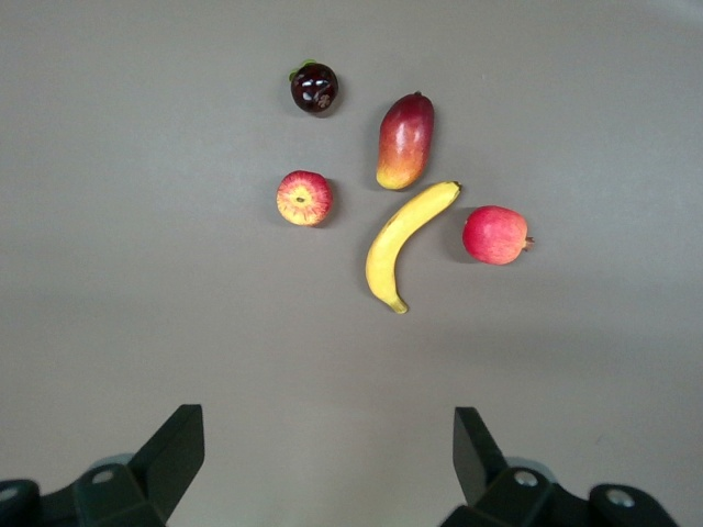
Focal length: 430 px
Guess how far the banana located at (x=388, y=245) is from the lens. Tell me briefly. Around 560 mm.
Tell me the distance from the viewpoint to the table located at (x=331, y=422). Tell me briefly. 638 mm.
Looking at this photo, what's the depth of the point at (x=291, y=31)? Answer in a sentence. The point at (x=291, y=31) sits about 570 mm away.
Let me know the depth of the point at (x=260, y=122). Answer in a sentence. The depth is 589 mm.
How far off is the point at (x=560, y=73) from whoever took this picture? Answer in a sentence. That's 550 mm.
For this image, is the camera closer to the apple located at (x=304, y=198) or not, when compared with the point at (x=169, y=249)? True or false? True.
